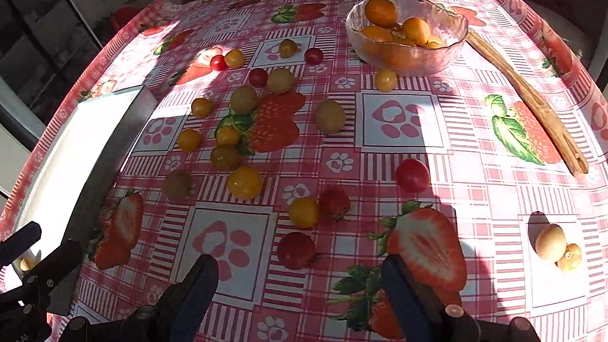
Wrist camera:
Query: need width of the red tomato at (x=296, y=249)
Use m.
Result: Around 0.024 m across.
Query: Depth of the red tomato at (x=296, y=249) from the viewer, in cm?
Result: It's about 14.8 cm away.
